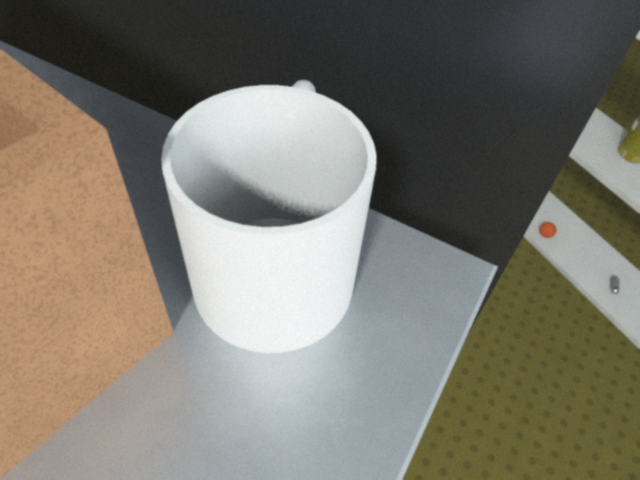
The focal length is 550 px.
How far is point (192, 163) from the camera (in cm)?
22.5
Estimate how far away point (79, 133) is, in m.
0.152
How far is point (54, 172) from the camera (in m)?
0.149
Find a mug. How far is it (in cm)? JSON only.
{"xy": [270, 183], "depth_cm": 26.6}
